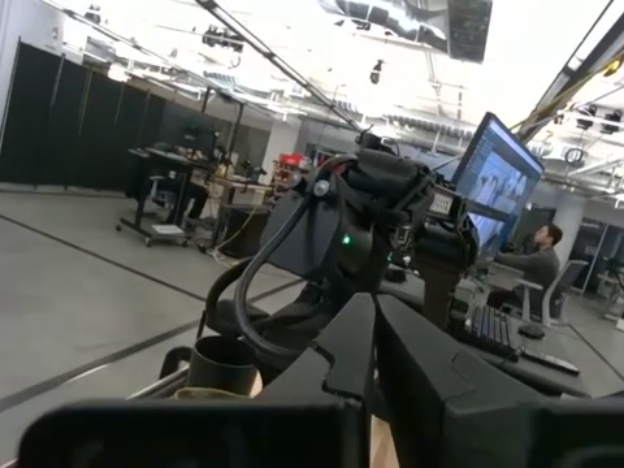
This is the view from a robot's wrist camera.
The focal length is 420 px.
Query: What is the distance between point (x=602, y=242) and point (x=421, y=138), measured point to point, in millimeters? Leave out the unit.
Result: 2449
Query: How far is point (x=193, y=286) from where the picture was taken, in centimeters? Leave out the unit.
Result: 325.6
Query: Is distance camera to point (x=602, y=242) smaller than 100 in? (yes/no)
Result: No.
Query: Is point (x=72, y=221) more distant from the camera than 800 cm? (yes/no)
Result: No.
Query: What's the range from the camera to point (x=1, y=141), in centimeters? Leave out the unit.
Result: 442.5
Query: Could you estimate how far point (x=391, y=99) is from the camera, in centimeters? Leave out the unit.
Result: 493.1
